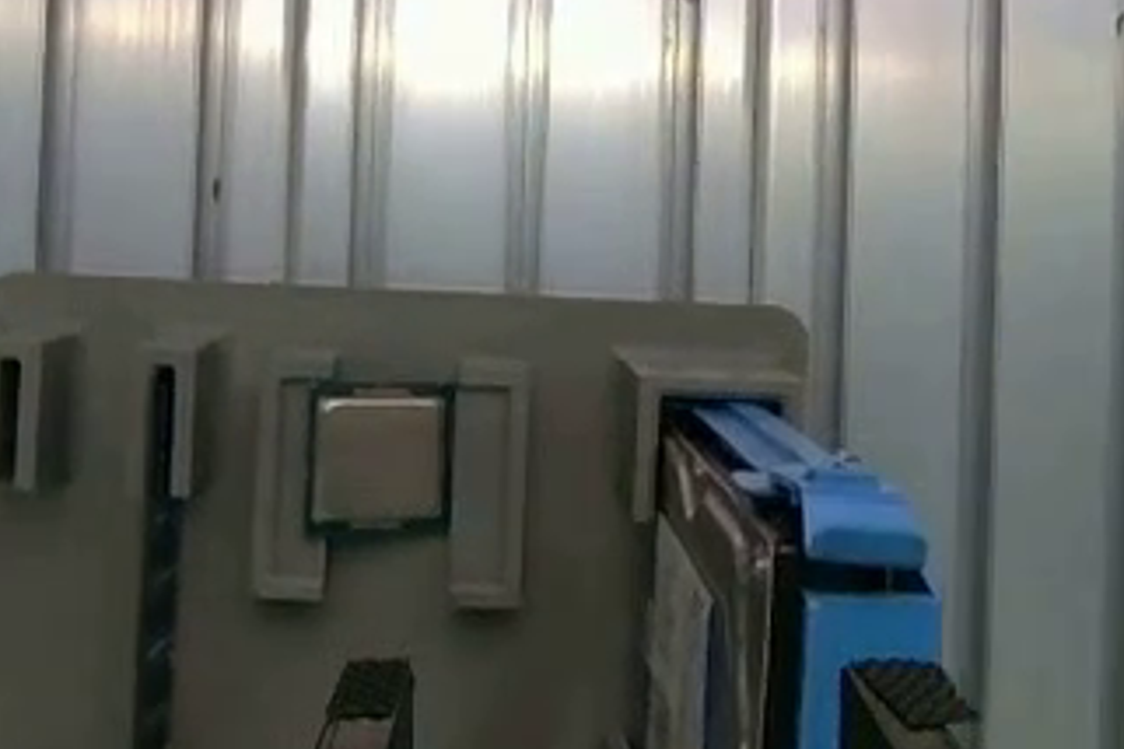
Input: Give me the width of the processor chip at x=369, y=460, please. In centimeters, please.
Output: 3.1 cm.
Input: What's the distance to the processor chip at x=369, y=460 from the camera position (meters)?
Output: 0.337 m.
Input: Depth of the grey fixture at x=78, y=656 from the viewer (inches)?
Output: 13.4 in.
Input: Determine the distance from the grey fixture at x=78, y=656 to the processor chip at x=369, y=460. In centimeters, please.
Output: 8.8 cm.
